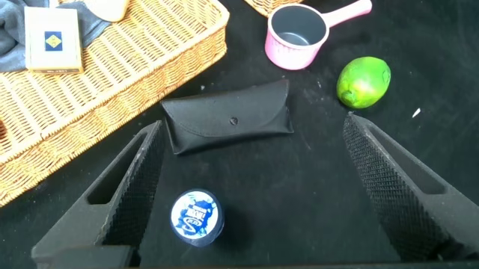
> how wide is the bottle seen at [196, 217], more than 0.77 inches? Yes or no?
Yes
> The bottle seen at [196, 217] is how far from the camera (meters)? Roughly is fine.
0.21
